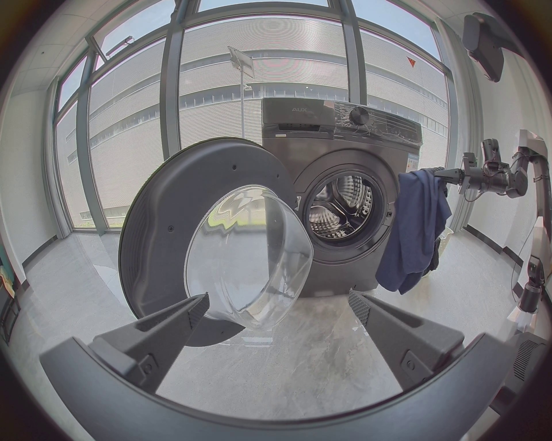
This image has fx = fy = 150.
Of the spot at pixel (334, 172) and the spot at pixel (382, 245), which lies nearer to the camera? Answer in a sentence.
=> Between the spot at pixel (334, 172) and the spot at pixel (382, 245), the lens is nearest to the spot at pixel (334, 172).
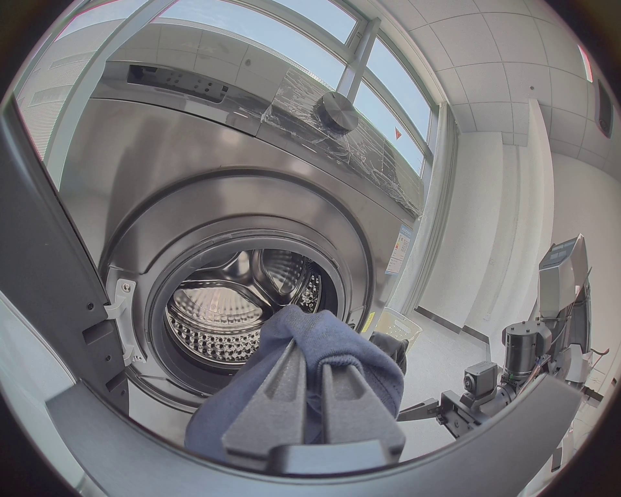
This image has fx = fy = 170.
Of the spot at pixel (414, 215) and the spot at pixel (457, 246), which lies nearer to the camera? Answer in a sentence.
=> Between the spot at pixel (414, 215) and the spot at pixel (457, 246), the lens is nearest to the spot at pixel (414, 215).
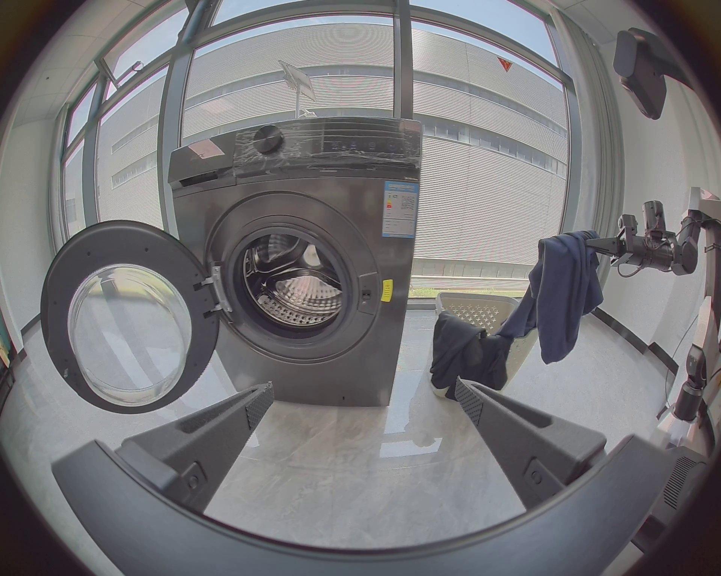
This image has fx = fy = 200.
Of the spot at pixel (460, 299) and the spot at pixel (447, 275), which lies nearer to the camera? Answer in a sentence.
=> Between the spot at pixel (460, 299) and the spot at pixel (447, 275), the lens is nearest to the spot at pixel (460, 299).
